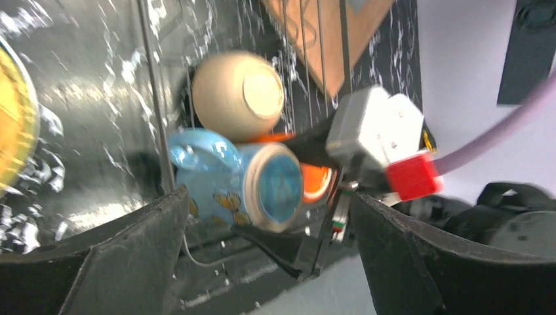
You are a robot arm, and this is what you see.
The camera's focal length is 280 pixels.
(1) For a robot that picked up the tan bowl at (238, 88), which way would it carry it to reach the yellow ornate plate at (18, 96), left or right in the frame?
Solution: left
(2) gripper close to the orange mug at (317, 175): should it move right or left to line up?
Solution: right
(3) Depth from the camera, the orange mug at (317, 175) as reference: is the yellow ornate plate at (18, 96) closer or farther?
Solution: closer
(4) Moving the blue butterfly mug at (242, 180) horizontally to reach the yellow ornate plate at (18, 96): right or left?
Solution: left
